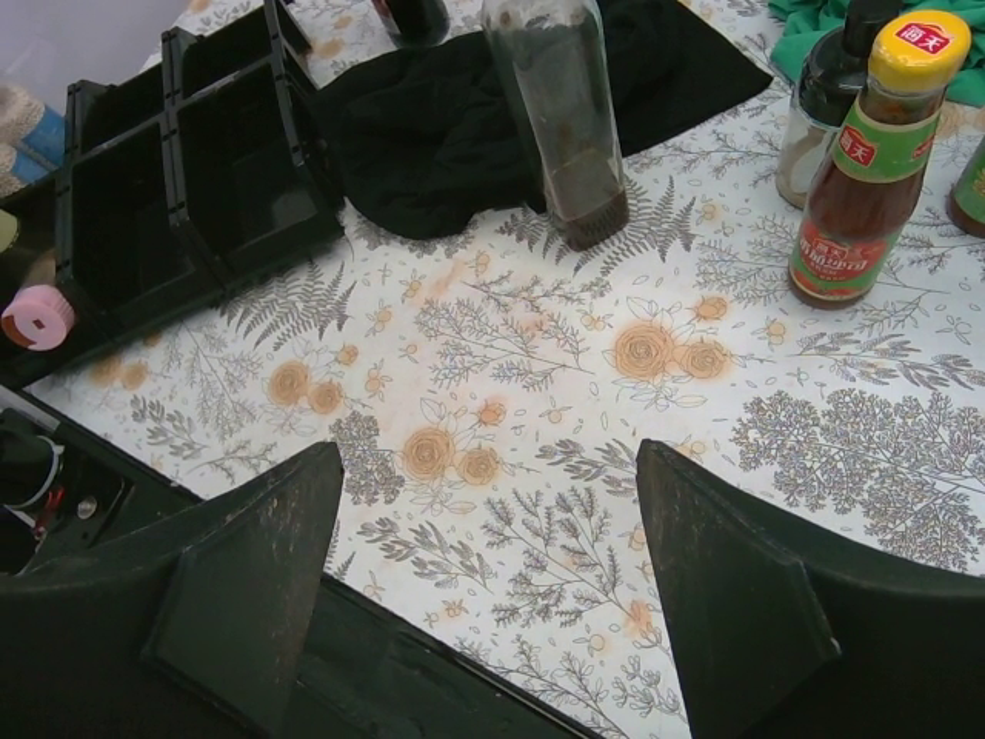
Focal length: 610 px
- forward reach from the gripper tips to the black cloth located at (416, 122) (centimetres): 39.4
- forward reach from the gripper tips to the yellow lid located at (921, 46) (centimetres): 17.2
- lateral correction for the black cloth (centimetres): 6.3 to the left
